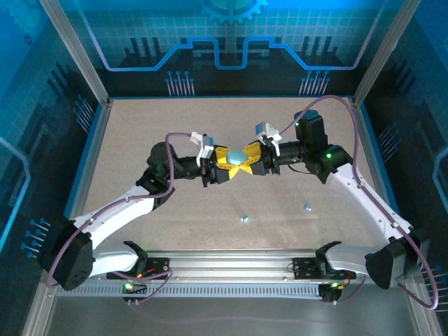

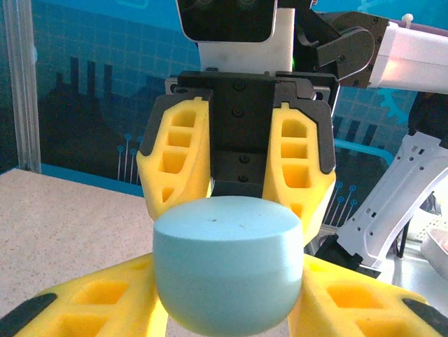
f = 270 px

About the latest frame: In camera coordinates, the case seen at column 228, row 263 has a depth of 6.1 cm.
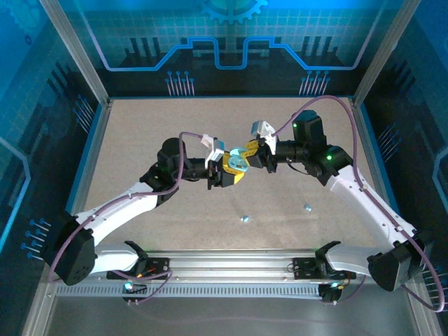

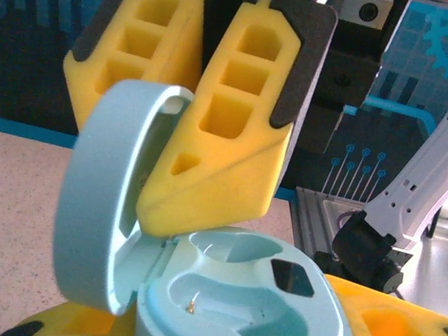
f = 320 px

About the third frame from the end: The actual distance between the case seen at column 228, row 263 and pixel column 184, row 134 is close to 6.9 cm.
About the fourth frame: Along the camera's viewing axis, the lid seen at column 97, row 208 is 4.8 cm out.
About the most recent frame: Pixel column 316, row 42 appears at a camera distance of 7.8 cm.
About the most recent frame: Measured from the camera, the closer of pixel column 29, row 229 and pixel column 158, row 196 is pixel column 158, row 196.
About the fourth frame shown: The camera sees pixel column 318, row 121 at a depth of 12.7 cm.
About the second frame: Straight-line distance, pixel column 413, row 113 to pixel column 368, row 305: 40.8 cm.
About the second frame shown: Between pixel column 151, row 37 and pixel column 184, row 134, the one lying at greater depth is pixel column 151, row 37.
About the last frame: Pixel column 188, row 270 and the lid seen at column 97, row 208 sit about 2.4 cm from each other.
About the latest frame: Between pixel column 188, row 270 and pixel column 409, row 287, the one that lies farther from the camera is pixel column 409, row 287.
